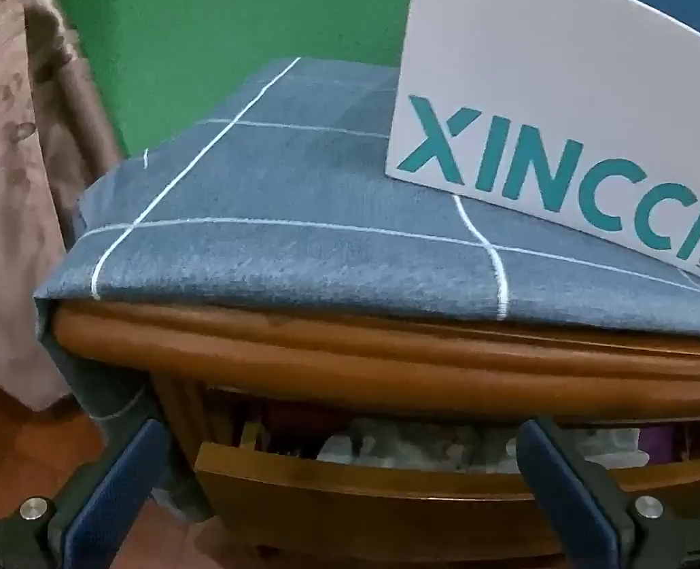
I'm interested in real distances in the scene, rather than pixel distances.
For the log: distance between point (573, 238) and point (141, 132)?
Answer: roughly 60.6 cm
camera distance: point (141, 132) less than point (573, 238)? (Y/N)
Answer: N
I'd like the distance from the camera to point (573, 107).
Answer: roughly 14.1 cm
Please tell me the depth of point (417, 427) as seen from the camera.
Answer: roughly 25.8 cm
